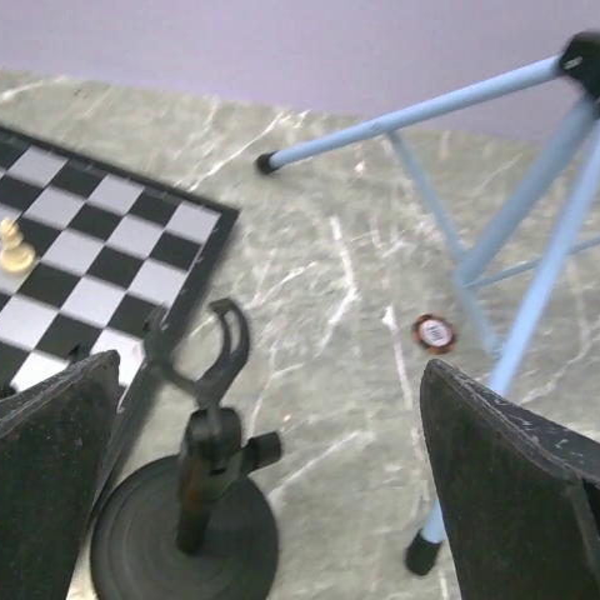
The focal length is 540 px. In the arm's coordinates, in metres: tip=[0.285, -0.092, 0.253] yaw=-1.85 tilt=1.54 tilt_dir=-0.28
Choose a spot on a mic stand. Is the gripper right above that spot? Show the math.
Mic stand: pixel (194, 500)
Where the gripper would land: (234, 457)
Gap right in the picture: about -0.011 m
Gap up in the picture: about -0.002 m
Picture right, in the arm's axes = (cos(yaw), sin(yaw)) = (cos(-1.85), sin(-1.85)) = (-0.276, -0.961)
Picture up, in the arm's axes = (-sin(yaw), cos(yaw)) = (0.961, -0.276)
Move = gap right * picture right + gap up * picture up = -0.011 * (-0.276, -0.961) + (-0.002) * (0.961, -0.276) = (0.001, 0.011) m
Target = tip + move = (0.285, -0.092) + (0.001, 0.011) = (0.286, -0.081) m
Length of the move = sqrt(0.001^2 + 0.011^2) = 0.011 m
Lined up (within 0.02 m)? 0.011 < 0.02, so yes
